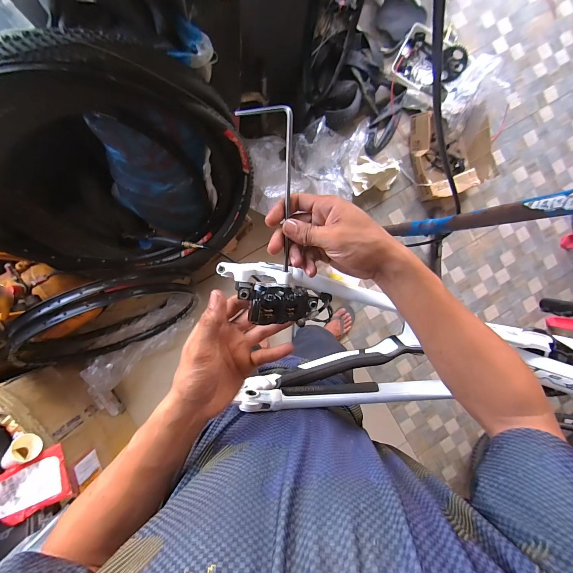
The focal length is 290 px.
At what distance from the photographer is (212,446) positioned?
35.0 cm

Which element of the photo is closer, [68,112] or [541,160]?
[68,112]

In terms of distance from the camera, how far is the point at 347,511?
0.210 meters

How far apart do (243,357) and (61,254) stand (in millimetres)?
934

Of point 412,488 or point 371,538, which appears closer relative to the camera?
point 371,538

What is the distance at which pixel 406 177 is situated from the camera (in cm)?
140.0

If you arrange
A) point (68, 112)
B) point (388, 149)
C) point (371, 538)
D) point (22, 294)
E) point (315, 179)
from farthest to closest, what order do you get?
point (388, 149) → point (315, 179) → point (22, 294) → point (68, 112) → point (371, 538)

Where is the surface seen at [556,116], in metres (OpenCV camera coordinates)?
(1.363, -0.857, 1.464)

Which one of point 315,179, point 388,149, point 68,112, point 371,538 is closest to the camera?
point 371,538

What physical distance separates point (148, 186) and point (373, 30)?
133.0 centimetres

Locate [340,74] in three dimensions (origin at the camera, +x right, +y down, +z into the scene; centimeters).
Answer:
(23.3, -91.2, 125.0)

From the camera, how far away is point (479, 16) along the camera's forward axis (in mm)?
1370

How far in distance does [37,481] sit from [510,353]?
114.8 centimetres

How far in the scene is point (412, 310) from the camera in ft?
1.072

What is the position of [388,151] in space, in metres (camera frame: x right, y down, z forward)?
(0.493, -0.654, 1.403)

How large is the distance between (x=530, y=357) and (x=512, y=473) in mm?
271

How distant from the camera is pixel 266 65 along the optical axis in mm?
901

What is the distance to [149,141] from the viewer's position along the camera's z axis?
710 millimetres

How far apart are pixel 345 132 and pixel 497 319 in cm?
120.9

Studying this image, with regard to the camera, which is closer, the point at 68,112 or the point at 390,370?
the point at 68,112

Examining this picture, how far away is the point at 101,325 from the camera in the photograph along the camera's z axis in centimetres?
125.3

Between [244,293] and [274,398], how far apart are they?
0.174 metres

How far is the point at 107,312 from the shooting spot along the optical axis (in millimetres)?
1249
